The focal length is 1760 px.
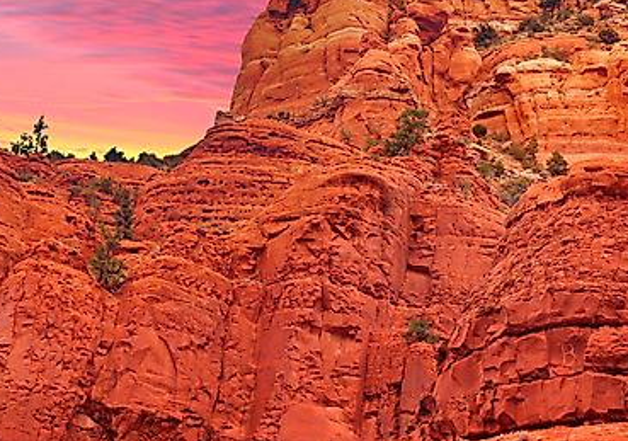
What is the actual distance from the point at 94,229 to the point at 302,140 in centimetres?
952

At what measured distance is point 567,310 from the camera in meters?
37.0

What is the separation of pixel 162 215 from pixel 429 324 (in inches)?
597

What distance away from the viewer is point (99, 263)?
2594 inches

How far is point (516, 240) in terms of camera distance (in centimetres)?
4120

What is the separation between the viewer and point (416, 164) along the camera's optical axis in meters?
68.7

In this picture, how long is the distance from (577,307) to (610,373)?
1.79 m

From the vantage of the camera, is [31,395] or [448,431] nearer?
[448,431]

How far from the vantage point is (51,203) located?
241 ft

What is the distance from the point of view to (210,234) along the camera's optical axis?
214ft

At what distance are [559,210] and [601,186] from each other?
1.20 meters

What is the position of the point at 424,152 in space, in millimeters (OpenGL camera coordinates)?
(4443, 2737, -70591)

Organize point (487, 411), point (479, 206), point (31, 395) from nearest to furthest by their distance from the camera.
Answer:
point (487, 411), point (31, 395), point (479, 206)

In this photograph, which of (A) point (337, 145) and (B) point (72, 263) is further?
(A) point (337, 145)

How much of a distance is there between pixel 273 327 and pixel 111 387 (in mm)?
6039

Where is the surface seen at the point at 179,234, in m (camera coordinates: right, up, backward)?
(-4.88, -0.49, -64.82)

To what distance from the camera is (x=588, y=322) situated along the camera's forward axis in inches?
1450

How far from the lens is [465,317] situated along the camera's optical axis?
1595 inches

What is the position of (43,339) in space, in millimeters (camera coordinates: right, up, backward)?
(-8606, -3797, -57317)

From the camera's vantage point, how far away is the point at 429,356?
2219 inches

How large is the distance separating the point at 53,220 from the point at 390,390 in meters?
20.1

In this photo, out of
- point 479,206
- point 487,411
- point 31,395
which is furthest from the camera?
point 479,206
